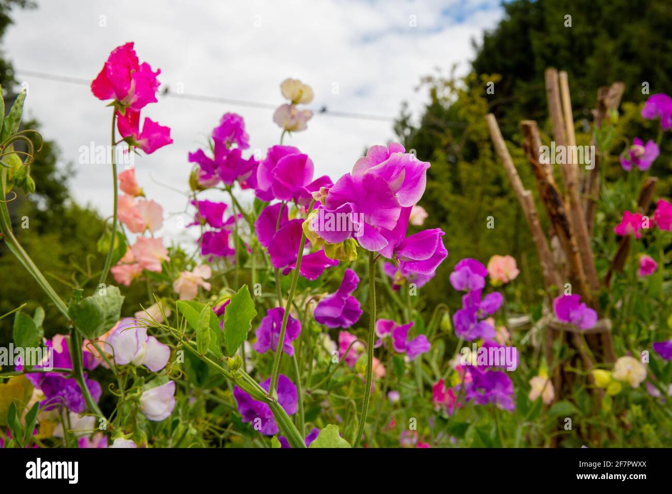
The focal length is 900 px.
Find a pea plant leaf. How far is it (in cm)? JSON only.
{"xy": [238, 319], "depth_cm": 43.8}
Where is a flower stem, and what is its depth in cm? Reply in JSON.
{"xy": [369, 349], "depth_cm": 42.3}
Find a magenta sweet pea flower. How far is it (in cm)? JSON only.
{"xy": [288, 176], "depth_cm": 50.3}
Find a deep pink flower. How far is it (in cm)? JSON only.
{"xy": [126, 79], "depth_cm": 53.7}
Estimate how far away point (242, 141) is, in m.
0.631
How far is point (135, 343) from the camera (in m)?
0.530
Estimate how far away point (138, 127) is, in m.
0.550
